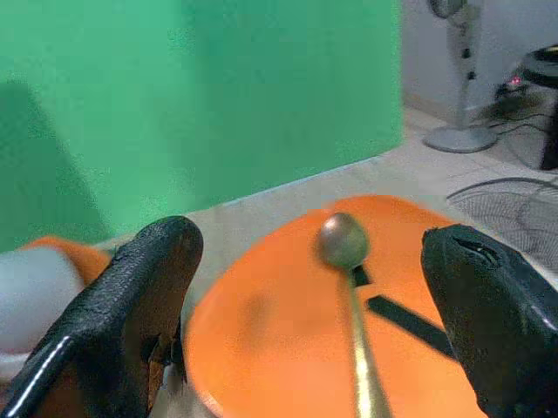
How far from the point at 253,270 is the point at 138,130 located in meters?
0.189

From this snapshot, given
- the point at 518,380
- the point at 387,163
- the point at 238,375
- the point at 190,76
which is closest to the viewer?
the point at 518,380

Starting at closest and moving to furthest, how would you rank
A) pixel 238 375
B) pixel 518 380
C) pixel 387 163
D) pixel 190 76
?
pixel 518 380 < pixel 238 375 < pixel 190 76 < pixel 387 163

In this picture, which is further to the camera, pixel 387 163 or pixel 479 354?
pixel 387 163

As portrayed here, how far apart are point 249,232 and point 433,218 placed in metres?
0.175

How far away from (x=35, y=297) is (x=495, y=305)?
0.232 m

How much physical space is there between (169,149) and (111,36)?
11.5cm

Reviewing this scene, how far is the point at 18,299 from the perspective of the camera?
198 mm

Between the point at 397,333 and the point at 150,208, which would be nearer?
the point at 397,333

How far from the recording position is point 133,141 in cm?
36.4

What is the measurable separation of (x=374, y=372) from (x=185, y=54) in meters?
0.313

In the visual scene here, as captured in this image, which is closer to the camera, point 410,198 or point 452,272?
point 452,272

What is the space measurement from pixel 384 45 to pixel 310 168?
15.7cm

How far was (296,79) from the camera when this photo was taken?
14.86 inches

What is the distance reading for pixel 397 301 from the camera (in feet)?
0.808

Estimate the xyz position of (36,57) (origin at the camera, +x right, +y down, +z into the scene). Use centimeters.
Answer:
(-21.5, -13.2, 30.8)

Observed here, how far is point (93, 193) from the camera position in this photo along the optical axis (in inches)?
14.87

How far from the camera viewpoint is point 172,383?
0.234 meters

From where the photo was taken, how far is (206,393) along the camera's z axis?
20.8 centimetres

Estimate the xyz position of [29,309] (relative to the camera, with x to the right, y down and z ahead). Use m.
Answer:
(-0.143, 0.056, 0.199)

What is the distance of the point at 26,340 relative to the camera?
19.1cm

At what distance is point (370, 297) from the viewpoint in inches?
10.04

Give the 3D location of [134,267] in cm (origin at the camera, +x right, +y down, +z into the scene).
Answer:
(-2.9, 1.2, 7.0)
